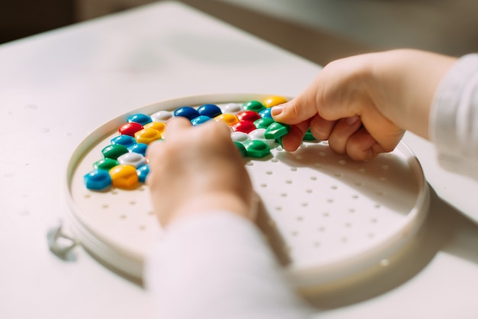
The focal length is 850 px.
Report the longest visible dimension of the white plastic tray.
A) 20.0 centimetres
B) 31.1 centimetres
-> A
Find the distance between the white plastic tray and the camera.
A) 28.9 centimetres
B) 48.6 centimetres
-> B
